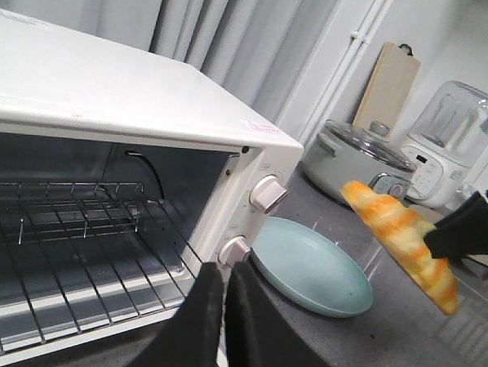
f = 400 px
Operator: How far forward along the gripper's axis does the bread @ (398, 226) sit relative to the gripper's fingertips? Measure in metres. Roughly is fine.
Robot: 0.25 metres.
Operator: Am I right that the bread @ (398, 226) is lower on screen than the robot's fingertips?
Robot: No.
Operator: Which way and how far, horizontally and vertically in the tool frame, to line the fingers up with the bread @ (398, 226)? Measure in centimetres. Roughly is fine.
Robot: Right by 17 centimetres; down by 11 centimetres.
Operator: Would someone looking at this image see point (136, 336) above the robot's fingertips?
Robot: No.
